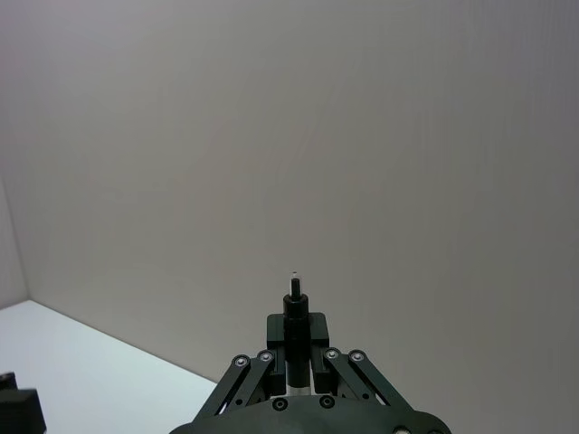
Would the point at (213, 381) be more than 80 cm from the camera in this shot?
no

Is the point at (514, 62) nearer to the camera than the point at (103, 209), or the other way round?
the point at (514, 62)

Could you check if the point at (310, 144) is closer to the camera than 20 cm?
no

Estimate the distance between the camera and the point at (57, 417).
43.5 cm

